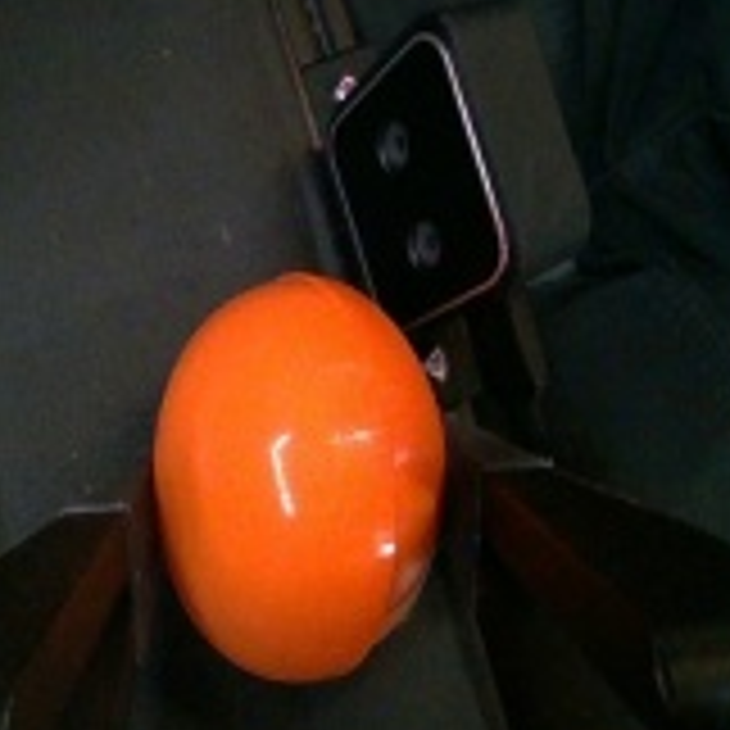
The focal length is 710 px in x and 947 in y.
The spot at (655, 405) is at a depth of 41.3 centimetres.
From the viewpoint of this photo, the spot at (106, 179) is 17.0 centimetres away.
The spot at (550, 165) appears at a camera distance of 16.8 centimetres.
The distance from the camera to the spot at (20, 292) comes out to 15.8 centimetres.
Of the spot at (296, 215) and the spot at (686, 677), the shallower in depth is the spot at (686, 677).
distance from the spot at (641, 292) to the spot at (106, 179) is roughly 35.1 centimetres
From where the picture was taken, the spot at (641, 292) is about 43.8 centimetres away.
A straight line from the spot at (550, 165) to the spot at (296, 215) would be 6.5 centimetres long.
